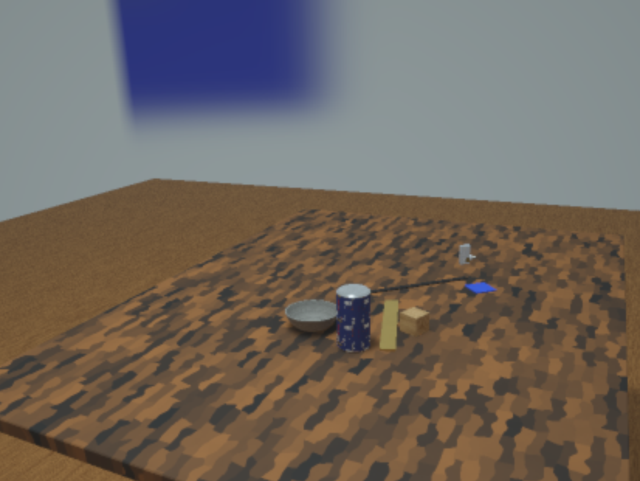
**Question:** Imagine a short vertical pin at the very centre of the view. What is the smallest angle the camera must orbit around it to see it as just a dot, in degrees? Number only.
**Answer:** 73

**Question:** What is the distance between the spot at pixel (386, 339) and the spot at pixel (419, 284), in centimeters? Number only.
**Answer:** 32.5

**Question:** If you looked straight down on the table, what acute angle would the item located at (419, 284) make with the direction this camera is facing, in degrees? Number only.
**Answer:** 72

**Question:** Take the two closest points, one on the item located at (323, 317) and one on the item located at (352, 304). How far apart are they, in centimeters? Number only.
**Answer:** 3.5

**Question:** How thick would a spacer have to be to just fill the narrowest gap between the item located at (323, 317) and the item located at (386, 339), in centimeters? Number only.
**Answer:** 9.5

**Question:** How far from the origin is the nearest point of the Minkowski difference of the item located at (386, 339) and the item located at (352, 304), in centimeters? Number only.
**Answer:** 1.8

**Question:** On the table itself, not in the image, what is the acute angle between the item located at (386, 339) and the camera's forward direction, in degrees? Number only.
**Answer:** 9

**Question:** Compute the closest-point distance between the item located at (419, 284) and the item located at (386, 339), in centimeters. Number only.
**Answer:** 5.8

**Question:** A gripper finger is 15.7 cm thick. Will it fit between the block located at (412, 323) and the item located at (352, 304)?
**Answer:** nope

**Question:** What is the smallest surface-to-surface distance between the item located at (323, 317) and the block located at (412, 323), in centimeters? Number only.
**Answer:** 12.6

